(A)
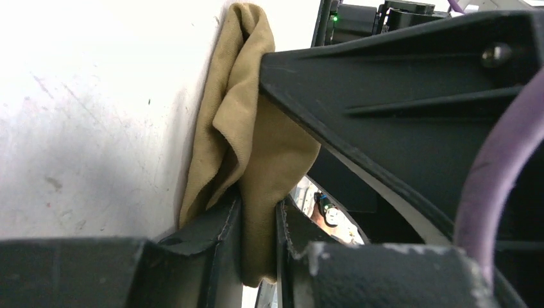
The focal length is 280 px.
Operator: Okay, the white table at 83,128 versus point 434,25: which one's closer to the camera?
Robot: The white table at 83,128
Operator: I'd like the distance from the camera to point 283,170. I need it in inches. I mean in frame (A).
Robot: 5 inches
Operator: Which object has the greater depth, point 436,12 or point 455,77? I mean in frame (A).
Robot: Point 436,12
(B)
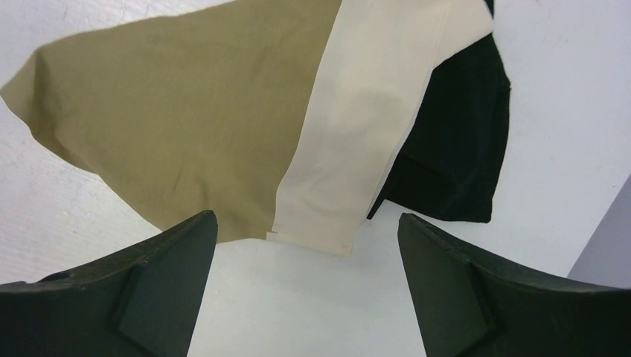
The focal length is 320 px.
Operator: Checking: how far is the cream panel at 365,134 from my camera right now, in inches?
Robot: 9 inches
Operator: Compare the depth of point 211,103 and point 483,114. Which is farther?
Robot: Point 483,114
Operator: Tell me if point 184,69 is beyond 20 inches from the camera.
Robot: No
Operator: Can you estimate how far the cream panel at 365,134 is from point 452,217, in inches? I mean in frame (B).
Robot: 5 inches
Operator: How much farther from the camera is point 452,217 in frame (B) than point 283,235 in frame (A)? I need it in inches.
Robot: 8 inches
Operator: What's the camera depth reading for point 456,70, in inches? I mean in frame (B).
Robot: 9 inches
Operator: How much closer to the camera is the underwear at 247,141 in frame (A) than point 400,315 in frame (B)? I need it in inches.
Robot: 8 inches
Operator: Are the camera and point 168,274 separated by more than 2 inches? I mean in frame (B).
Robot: Yes
